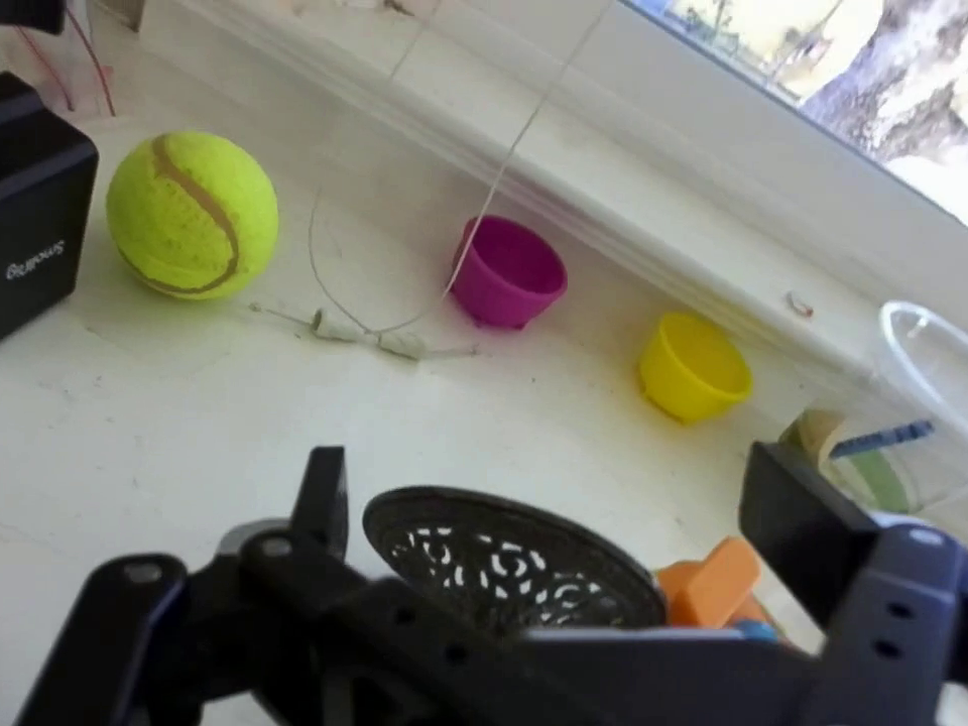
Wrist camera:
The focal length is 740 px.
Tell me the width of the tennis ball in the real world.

0.062 m wide.

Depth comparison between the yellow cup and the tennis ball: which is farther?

The yellow cup lies farther out.

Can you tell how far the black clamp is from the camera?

It's 0.229 m away.

